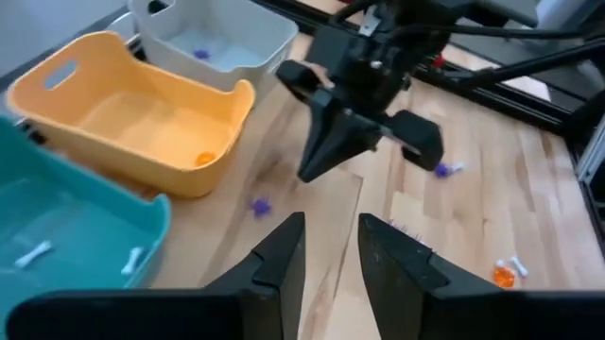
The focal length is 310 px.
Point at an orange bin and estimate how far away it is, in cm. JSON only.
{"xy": [130, 116], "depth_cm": 37.8}
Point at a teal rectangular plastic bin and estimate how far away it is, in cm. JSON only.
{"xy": [66, 208], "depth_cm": 30.0}
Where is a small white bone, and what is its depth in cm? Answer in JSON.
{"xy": [44, 246], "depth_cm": 27.3}
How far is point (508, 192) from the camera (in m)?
0.463
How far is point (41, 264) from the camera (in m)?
0.268
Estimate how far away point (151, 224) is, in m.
0.289
